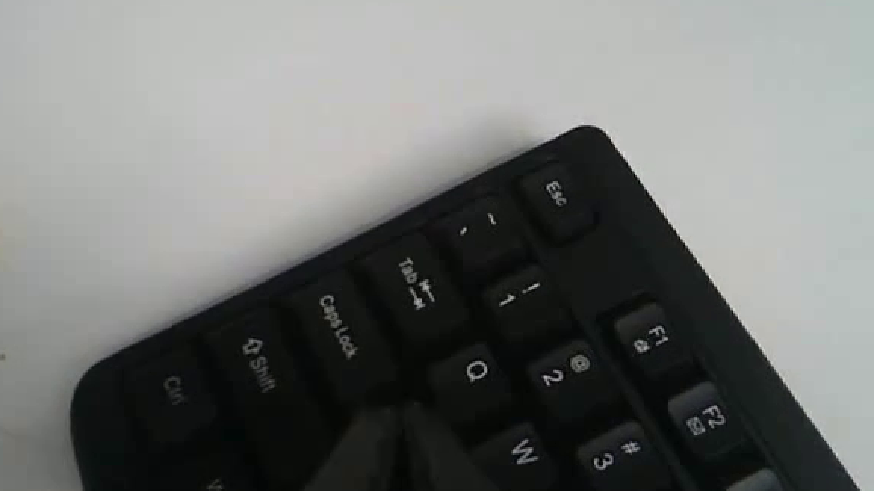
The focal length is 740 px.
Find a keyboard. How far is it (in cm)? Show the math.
Pixel: (533, 304)
Opposite edges: (128, 347), (808, 419)
Apparent size = sqrt((808 - 128)**2 + (419 - 347)**2) = 684 px
Real size ~ 14.3 cm
Distance = focal length * real size / apparent size = 740 * 14.3 / 684 = 15.5 cm
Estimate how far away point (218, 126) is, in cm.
20.2
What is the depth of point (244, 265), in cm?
18.8
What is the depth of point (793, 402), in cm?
15.0
